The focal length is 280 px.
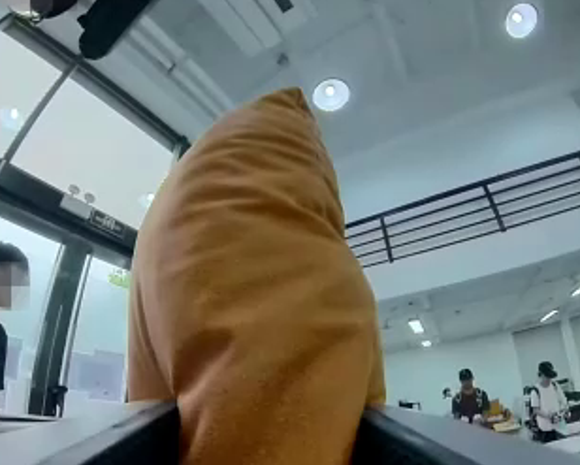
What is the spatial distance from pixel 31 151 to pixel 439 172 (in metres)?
4.982

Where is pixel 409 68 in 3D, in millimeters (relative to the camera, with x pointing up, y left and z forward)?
(2887, -2099, 4550)

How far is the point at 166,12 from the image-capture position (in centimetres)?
339.1

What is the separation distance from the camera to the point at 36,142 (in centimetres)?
198.1

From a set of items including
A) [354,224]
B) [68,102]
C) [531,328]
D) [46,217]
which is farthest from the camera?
[531,328]

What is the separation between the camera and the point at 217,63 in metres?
4.158

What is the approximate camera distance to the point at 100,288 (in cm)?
214.0

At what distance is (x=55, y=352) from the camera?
5.283ft

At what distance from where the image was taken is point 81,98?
2540 millimetres

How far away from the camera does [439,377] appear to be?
628.0cm

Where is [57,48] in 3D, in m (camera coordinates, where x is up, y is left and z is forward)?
(2.174, 2.547, 2.363)

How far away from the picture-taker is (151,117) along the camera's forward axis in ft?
11.099

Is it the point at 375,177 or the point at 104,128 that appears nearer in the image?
the point at 104,128

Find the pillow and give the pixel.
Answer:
(243,401)

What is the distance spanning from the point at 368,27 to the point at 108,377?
5.578 meters

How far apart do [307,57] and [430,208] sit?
3003 millimetres

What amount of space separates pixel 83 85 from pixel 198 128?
1.558m

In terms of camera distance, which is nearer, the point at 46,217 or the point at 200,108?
the point at 46,217
